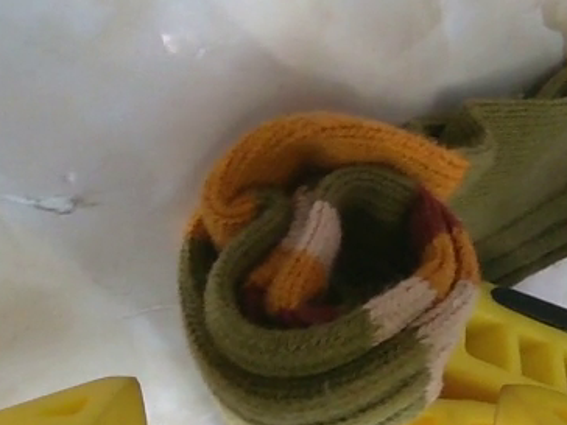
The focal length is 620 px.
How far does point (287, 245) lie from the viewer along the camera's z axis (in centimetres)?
9.6

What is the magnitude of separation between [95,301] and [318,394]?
0.04m

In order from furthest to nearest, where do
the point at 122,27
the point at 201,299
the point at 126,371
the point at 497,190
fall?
the point at 497,190 → the point at 126,371 → the point at 201,299 → the point at 122,27

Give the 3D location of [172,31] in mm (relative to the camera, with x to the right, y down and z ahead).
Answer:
(-15, -24, 83)

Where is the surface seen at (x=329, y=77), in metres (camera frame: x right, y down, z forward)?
(0.008, -0.024, 0.106)

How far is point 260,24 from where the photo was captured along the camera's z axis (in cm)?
9.1

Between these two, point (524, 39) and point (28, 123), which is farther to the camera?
point (524, 39)

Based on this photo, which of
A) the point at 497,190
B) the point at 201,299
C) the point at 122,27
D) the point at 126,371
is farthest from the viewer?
the point at 497,190

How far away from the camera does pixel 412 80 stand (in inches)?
4.74

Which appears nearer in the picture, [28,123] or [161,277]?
[28,123]

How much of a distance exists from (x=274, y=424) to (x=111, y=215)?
0.04m

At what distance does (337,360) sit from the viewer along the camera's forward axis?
9.1 centimetres

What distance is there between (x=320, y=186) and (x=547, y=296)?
0.21 metres

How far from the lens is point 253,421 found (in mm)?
94

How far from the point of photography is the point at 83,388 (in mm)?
88

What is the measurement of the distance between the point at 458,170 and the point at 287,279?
0.129 feet

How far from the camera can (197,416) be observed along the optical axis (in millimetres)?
145

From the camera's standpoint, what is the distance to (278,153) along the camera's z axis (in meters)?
0.10

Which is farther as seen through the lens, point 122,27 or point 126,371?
point 126,371

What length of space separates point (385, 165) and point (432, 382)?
1.42 inches

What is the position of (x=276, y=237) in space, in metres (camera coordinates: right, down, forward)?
(-0.001, 0.004, 0.097)

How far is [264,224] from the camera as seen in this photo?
0.10m
